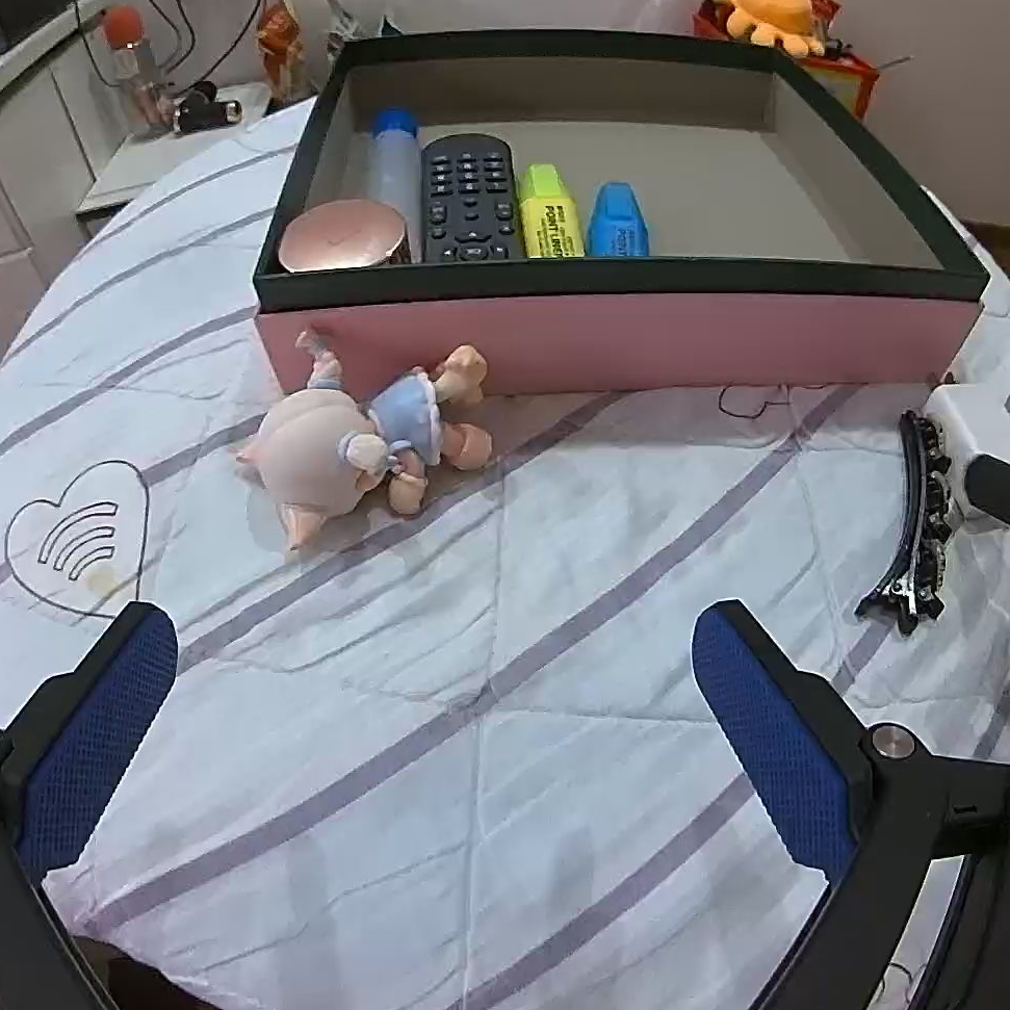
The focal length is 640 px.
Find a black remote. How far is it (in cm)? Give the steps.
Pixel: (468, 199)
Edge pixels: (422, 200), (516, 196)
Apparent span = sqrt((516 - 422)^2 + (200 - 196)^2) = 94 px
Actual span: about 4.3 cm
Depth = focal length * actual span / apparent span = 640 * 4.3 / 94 = 29.3 cm
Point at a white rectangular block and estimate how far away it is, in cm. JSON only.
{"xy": [965, 417], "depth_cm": 17.9}
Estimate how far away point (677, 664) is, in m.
0.16
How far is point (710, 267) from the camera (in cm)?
18.4
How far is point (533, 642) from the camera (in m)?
0.17
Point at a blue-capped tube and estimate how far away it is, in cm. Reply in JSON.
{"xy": [395, 167], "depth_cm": 28.5}
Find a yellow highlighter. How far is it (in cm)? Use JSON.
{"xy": [551, 214], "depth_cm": 26.4}
